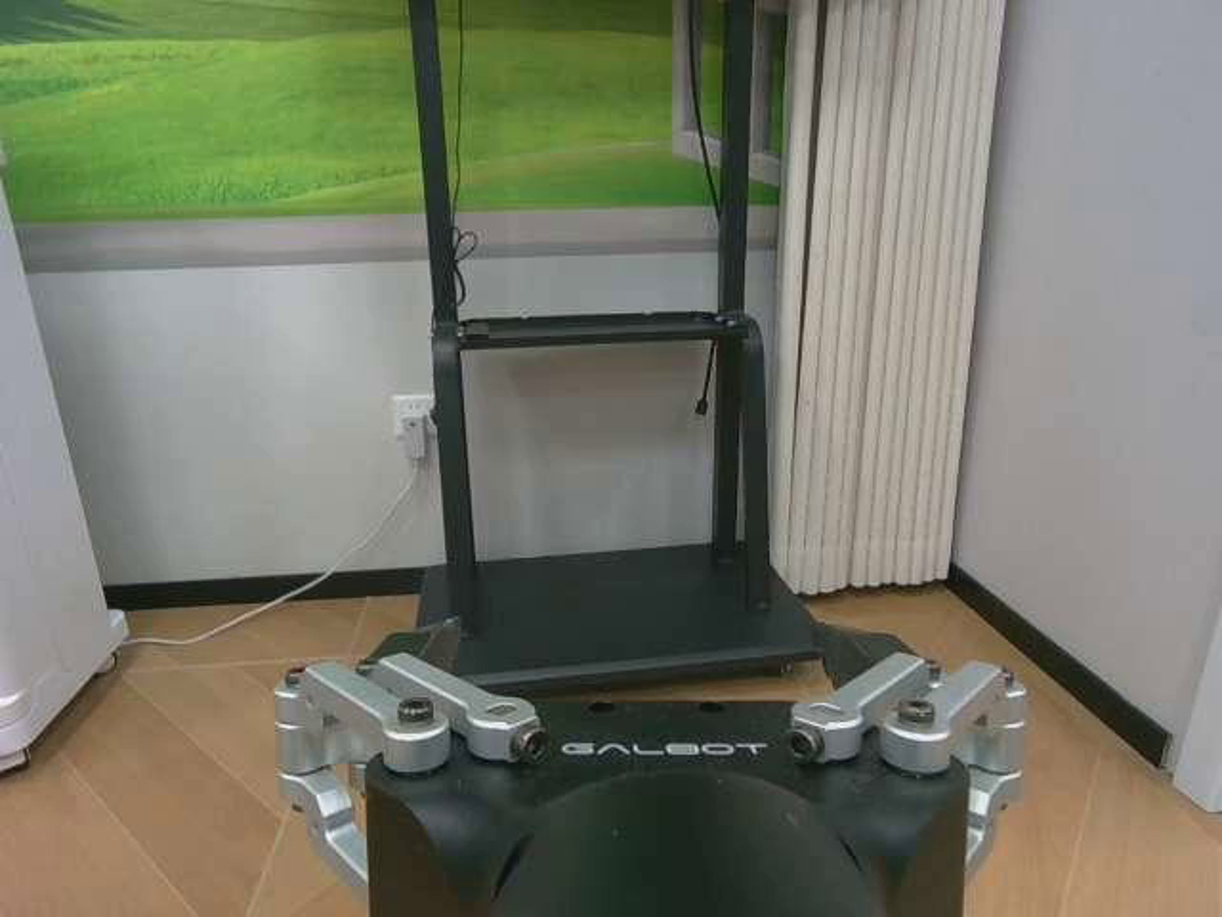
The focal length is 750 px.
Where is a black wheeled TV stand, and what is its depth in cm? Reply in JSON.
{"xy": [694, 610], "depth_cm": 135.4}
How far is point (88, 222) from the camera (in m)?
1.32
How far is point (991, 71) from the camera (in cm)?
127.3
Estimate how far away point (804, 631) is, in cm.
127.8
